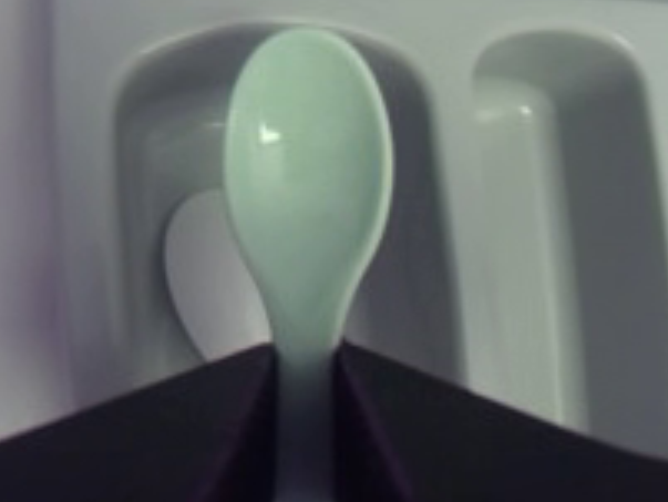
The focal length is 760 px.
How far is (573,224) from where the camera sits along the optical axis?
170 millimetres

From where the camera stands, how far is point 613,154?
0.157 metres

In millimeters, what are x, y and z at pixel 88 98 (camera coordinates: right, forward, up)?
(-42, 122, 25)

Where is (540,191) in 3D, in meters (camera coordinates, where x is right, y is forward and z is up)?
(0.048, 0.173, 0.013)

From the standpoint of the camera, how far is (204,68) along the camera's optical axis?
0.138 metres

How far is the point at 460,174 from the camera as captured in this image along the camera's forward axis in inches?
5.37

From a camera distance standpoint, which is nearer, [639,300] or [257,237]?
[257,237]

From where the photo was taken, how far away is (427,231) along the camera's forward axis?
14.1 cm

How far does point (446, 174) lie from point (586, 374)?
0.219 ft

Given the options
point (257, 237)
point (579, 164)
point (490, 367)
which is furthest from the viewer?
point (579, 164)

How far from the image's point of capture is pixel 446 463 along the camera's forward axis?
0.059 m

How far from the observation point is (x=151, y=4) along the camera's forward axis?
0.125 m

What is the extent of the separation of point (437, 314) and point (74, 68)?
0.259 feet

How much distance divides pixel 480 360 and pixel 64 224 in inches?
3.01

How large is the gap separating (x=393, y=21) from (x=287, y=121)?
4.2cm

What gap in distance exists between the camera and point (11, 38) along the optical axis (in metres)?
0.148

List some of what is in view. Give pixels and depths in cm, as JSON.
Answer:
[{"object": "pale green spoon", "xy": [304, 184], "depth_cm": 10.4}]

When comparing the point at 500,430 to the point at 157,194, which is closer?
the point at 500,430
